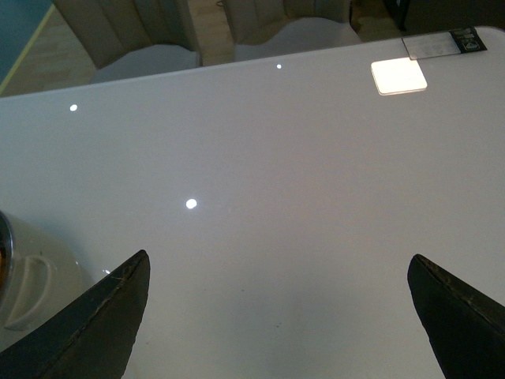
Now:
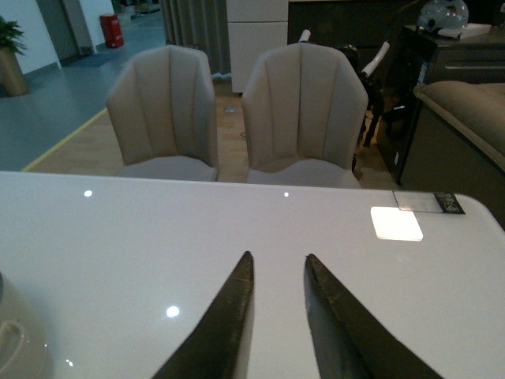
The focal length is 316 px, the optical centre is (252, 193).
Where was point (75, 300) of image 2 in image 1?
[90, 219]
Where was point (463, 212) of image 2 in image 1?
[485, 48]
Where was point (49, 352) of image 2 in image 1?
[83, 267]
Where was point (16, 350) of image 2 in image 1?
[48, 277]
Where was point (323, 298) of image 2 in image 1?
on the gripper
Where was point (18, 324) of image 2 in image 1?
[40, 256]
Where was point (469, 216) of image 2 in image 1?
[493, 52]
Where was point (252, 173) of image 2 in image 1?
[238, 49]
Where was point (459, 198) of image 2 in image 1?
[481, 32]
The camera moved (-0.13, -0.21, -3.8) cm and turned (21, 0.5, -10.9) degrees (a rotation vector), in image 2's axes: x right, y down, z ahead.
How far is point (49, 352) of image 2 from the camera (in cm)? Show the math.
Same point in image 1: (83, 267)
Lens distortion: small
Corrected for the turn = (83, 267) rotated by (-21, -0.5, 10.9) degrees = (29, 365)
Disparity in x = 29 - 49 = -20 px
Pixels from centre = 29 - 252 = -223 px
Depth = (focal length * move right - pixels from centre * move ahead) / disparity = (316 * (-0.13) - (-223) * (-3.8)) / (-20) = (-41.08 - 847.4) / (-20) = -888.48 / (-20) = 44.4 cm
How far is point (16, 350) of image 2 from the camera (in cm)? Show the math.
Same point in image 1: (48, 277)
Lens distortion: small
Corrected for the turn = (48, 277) rotated by (-21, -0.5, 10.9) degrees = (-16, 370)
Disparity in x = -16 - 16 = -32 px
Pixels from centre = -16 - 252 = -268 px
Depth = (focal length * move right - pixels from centre * move ahead) / disparity = (316 * (-0.13) - (-268) * (-3.8)) / (-32) = (-41.08 - 1018.4) / (-32) = -1059.48 / (-32) = 33.1 cm
